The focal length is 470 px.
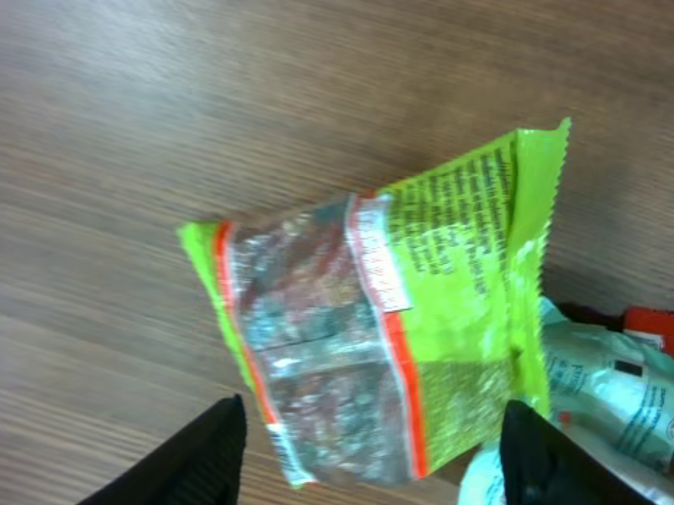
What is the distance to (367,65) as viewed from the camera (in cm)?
19.7

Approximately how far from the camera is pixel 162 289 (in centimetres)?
24.4

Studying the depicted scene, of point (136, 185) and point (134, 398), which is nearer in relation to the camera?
point (136, 185)

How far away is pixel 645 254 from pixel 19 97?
29.7cm

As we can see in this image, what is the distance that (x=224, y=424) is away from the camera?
0.274 ft

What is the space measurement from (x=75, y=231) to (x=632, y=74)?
0.871 ft

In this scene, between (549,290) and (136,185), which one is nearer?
(549,290)

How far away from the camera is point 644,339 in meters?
0.197

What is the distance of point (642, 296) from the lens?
0.200 meters

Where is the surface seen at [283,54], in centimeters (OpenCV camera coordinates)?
(-2.3, -8.5, 20.2)

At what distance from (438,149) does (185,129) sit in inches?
4.54

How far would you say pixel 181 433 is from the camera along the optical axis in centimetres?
7.7

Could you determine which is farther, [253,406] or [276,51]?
[253,406]

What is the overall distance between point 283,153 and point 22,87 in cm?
12.9

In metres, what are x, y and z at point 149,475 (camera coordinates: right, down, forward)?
(-0.025, 0.030, 0.065)

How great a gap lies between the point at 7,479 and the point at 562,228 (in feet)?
1.151

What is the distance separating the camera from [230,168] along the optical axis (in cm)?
22.0

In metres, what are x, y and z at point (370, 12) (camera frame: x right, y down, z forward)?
(0.014, -0.099, 0.191)

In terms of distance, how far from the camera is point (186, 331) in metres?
0.248

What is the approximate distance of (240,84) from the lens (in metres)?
0.209

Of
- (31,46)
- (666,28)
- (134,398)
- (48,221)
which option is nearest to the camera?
(666,28)

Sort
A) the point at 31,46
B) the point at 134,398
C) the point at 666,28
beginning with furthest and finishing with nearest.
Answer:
the point at 134,398 > the point at 31,46 > the point at 666,28
